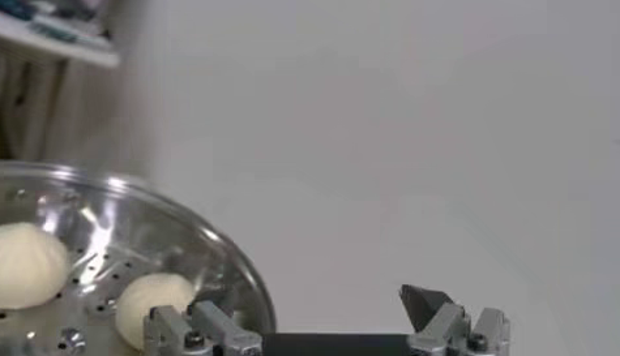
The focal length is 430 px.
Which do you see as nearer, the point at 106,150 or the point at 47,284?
the point at 47,284

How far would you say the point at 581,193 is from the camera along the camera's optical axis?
1.174 ft

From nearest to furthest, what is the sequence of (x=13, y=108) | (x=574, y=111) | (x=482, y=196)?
(x=574, y=111) < (x=482, y=196) < (x=13, y=108)

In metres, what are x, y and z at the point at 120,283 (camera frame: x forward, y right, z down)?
(0.397, -0.180, 0.100)

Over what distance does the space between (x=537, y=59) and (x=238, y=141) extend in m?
0.459

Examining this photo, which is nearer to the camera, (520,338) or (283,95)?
(520,338)

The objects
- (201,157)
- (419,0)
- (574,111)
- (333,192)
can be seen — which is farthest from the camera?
(201,157)

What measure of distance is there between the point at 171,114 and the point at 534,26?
0.692m

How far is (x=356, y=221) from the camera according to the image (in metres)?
0.519

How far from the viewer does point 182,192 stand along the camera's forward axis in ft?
2.708

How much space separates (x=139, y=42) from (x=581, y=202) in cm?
99.1

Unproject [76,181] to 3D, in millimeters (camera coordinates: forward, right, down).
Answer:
(403, -225, 4)

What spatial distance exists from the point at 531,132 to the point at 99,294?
16.35 inches

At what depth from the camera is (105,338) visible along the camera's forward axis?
0.338m

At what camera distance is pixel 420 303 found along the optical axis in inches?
8.11

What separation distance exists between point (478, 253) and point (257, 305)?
0.708 feet

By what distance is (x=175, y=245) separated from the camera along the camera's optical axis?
42.6 cm

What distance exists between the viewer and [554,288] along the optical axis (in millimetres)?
362

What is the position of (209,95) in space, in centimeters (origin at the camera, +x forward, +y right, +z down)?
(79.1, -18.7, -15.1)

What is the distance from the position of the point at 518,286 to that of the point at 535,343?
1.94 inches

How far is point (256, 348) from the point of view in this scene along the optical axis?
0.472ft

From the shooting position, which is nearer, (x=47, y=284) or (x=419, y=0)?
(x=47, y=284)

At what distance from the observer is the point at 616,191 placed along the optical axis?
0.342 metres
